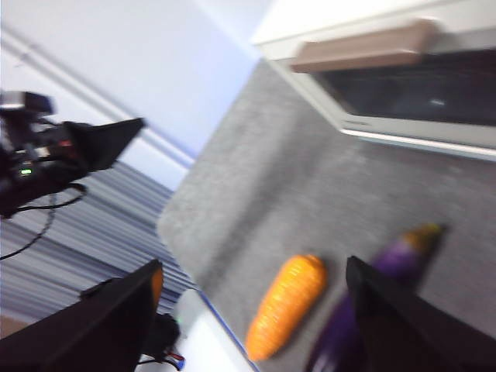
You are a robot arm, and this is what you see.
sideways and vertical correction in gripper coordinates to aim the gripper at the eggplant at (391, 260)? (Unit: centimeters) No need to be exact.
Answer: right: 13 cm, then down: 12 cm
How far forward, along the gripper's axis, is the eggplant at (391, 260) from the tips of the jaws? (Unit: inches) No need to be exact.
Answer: about 7 in
